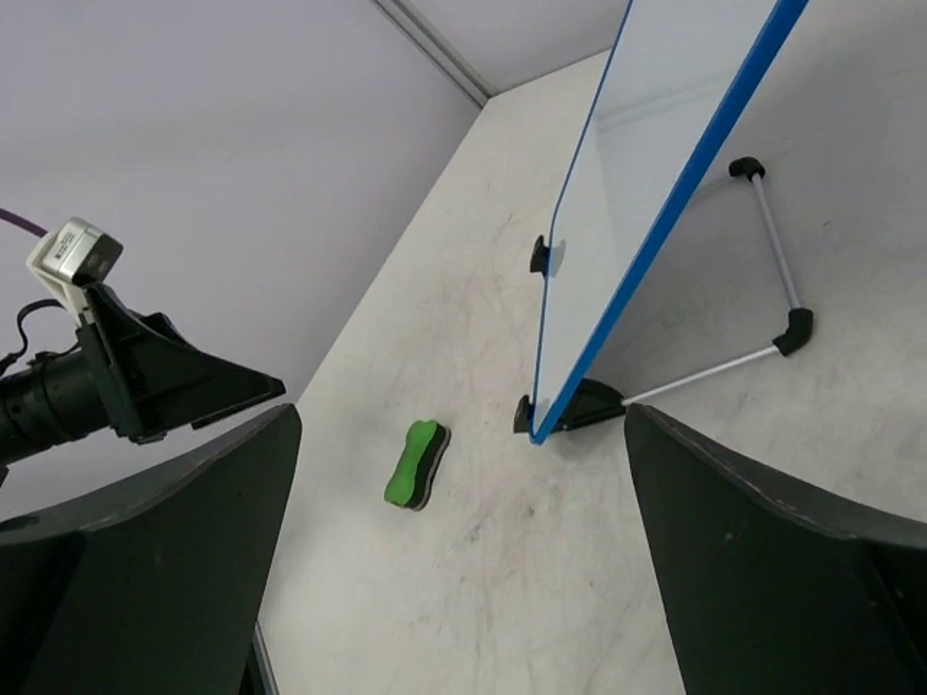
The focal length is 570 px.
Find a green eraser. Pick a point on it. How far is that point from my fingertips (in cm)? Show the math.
Where the fingertips would meet: at (460, 422), depth ≈ 14.9 cm
Green eraser: at (407, 491), depth ≈ 43.8 cm
Forward = object depth - fingertip depth = 43.8 - 14.9 = 28.9 cm
Right of the fingertips ≈ -4.3 cm
Down from the fingertips ≈ 8.8 cm
Total distance = √(forward² + right² + down²) = √(28.9² + (-4.3)² + 8.8²) = 30.5 cm
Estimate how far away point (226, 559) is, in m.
0.106
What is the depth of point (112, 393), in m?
0.337
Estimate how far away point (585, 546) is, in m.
0.313
